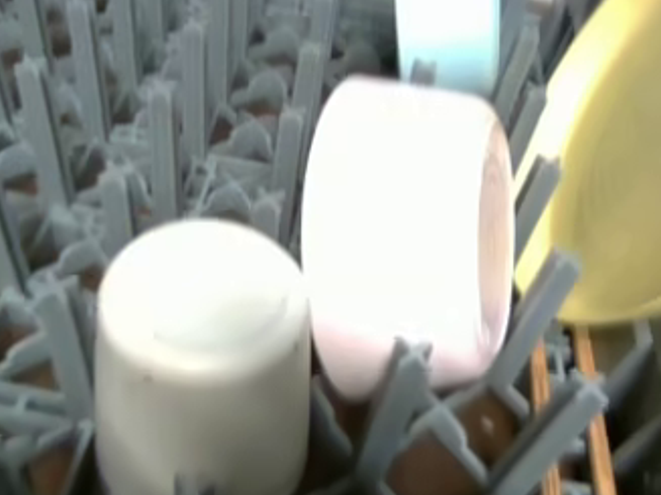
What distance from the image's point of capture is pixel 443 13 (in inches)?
12.28

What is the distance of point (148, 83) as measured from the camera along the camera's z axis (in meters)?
0.399

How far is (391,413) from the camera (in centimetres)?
20.9

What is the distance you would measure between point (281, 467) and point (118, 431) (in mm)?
52

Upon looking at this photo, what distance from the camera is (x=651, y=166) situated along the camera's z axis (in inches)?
11.22

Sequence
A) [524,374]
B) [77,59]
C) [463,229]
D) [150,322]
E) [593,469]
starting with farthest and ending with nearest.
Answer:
[77,59], [524,374], [593,469], [463,229], [150,322]

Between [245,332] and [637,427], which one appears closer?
[245,332]

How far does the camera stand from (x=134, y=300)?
0.552ft

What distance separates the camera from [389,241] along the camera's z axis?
19.1cm

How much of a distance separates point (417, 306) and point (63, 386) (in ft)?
0.400

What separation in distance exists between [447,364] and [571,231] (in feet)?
0.473

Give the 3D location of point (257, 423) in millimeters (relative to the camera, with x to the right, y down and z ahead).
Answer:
(-20, 48, 177)

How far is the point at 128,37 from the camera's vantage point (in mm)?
383

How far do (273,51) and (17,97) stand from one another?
164 mm

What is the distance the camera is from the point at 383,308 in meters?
0.195

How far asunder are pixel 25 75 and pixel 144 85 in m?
0.133

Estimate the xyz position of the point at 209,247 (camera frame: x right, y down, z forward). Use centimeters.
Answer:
(-3.4, 0.0, 18.5)

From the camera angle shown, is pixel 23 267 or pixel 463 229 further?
pixel 23 267

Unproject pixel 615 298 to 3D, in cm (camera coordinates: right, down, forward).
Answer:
(11.6, 2.1, 26.7)

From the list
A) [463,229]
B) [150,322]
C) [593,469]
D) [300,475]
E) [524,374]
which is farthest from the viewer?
[524,374]

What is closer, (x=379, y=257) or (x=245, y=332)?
(x=245, y=332)

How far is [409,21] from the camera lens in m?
0.312

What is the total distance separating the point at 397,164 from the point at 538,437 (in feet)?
0.325
